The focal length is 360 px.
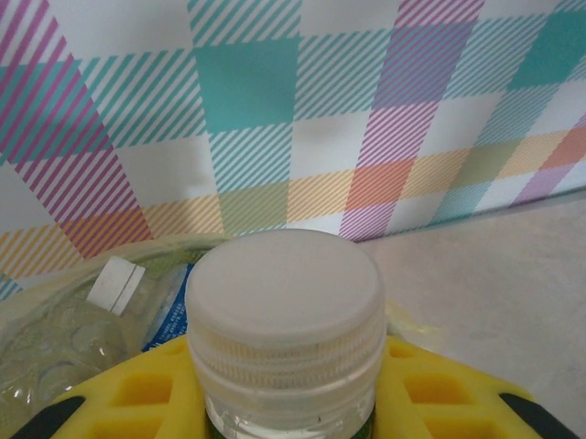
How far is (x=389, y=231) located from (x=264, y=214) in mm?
245

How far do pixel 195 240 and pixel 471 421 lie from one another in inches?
8.37

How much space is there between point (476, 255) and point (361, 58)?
40.6 centimetres

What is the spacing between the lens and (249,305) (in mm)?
62

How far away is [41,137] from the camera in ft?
0.997

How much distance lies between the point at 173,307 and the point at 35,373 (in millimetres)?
76

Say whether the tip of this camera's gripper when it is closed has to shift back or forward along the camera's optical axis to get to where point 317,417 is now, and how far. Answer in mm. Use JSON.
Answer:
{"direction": "back", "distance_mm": 37}

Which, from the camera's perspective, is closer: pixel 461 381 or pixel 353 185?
pixel 461 381

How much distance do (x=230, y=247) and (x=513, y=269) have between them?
623mm

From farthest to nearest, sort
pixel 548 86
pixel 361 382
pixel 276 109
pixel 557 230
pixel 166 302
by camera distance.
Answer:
pixel 557 230 > pixel 548 86 > pixel 276 109 > pixel 166 302 > pixel 361 382

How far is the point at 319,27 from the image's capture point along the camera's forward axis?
0.978 ft

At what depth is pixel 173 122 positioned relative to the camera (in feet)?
1.080

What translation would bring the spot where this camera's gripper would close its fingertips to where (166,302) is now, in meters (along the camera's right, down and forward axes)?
(-0.072, 0.013, 0.117)

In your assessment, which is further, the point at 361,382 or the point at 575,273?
the point at 575,273

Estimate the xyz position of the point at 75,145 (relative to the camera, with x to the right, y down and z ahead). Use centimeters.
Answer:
(-19.0, -6.7, 31.9)

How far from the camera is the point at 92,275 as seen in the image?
22.3cm

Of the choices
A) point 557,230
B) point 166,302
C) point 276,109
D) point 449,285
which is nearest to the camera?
point 166,302

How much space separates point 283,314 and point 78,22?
11.03 inches

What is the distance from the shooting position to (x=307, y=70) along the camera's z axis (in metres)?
0.328

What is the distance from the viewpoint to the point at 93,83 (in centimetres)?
28.1

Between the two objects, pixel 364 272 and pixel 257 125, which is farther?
pixel 257 125

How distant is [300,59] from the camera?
31.6cm

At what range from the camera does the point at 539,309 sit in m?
0.533

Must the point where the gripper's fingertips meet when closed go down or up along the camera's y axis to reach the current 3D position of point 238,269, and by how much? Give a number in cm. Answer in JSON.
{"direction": "up", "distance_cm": 2.5}

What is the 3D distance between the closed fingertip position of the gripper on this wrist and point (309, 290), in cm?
3.5

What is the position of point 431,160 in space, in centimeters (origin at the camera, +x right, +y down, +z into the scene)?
(19.6, -8.2, 48.9)

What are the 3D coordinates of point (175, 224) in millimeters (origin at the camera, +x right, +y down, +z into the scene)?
(-139, 5, 443)
